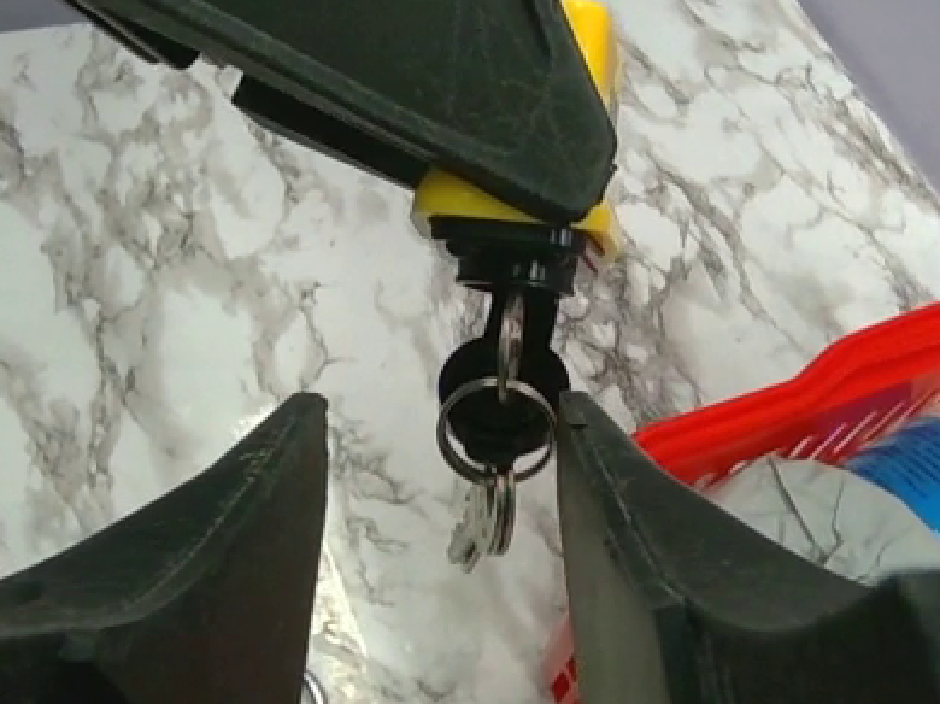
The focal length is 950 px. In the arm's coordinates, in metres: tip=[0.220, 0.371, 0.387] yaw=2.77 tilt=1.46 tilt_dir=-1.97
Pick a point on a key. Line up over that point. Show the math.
Key: pixel (500, 514)
Going straight down, the gripper lands at: (440, 417)
Error right in the picture ≈ 0.011 m
Error up in the picture ≈ -0.012 m
Picture right, in the arm's axes = (cos(yaw), sin(yaw)) = (cos(2.77), sin(2.77)) = (-0.932, 0.363)
Picture up, in the arm's axes = (-sin(yaw), cos(yaw)) = (-0.363, -0.932)
Move = error right × picture right + error up × picture up = 0.011 × (-0.932, 0.363) + (-0.012) × (-0.363, -0.932) = (-0.006, 0.015) m
Goal = tip + move = (0.220, 0.371) + (-0.006, 0.015) = (0.214, 0.386) m
Distance to move = √((-0.006)² + 0.015²) = 0.016 m
Lined up before moving (within 0.02 m)? 0.016 < 0.02, so yes
